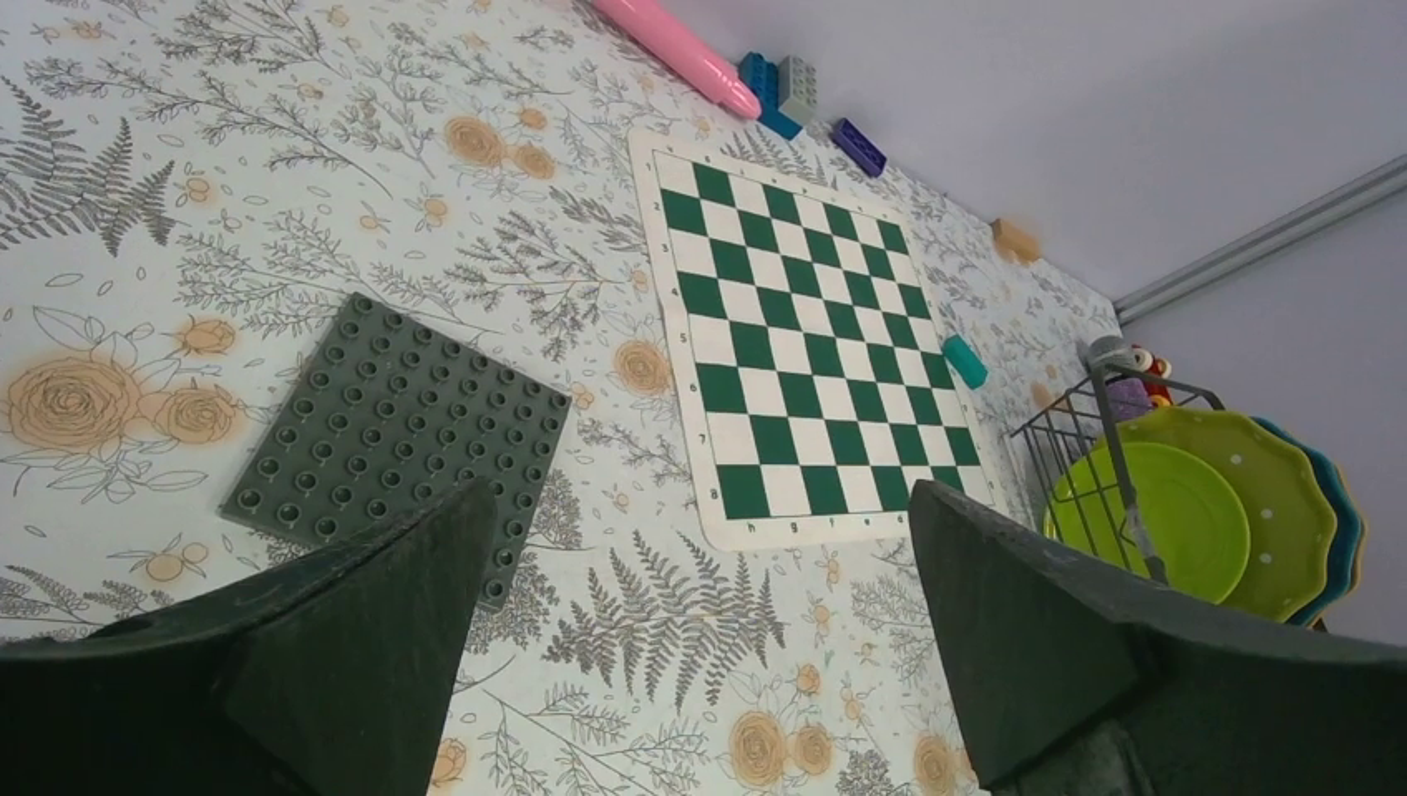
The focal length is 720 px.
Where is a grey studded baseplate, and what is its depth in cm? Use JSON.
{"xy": [412, 418], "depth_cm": 35.3}
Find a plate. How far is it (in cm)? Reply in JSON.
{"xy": [1263, 465], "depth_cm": 55.1}
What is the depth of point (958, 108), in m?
0.72
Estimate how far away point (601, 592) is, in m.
0.38
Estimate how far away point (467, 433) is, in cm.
36.6
